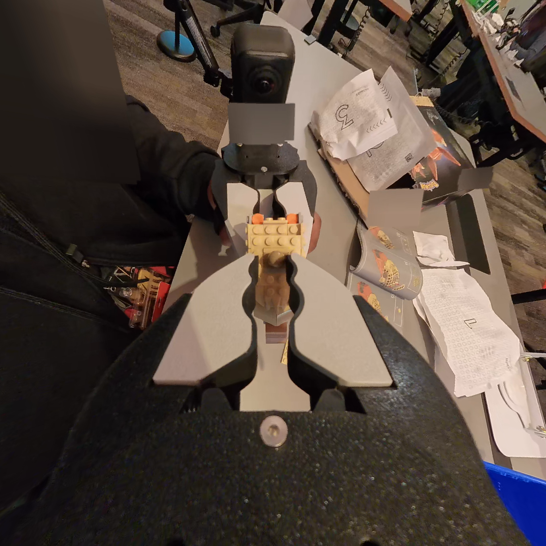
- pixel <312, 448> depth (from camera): 4.7 cm
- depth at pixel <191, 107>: 144.0 cm
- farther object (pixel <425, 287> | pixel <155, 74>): Pixel <155, 74>
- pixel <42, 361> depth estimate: 17.6 cm
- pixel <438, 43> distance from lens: 302.2 cm
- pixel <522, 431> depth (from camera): 42.7 cm
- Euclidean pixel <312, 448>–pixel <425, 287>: 48.4 cm
